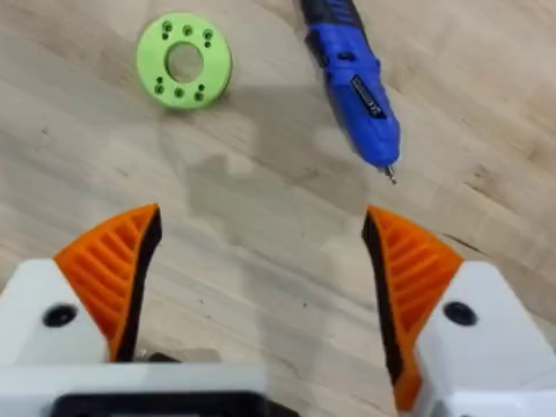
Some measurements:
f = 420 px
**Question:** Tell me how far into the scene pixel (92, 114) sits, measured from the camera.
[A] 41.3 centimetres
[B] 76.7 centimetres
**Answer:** [A] 41.3 centimetres

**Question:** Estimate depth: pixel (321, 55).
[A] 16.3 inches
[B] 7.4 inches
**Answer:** [A] 16.3 inches

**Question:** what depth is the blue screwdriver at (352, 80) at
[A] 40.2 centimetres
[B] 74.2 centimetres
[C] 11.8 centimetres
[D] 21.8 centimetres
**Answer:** [A] 40.2 centimetres

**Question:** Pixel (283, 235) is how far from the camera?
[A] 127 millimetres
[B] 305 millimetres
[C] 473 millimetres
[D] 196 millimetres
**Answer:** [C] 473 millimetres

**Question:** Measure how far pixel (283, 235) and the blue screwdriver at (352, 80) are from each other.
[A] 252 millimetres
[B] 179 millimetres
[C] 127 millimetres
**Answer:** [B] 179 millimetres

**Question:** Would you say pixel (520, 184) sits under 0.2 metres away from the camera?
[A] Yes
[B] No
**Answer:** [B] No

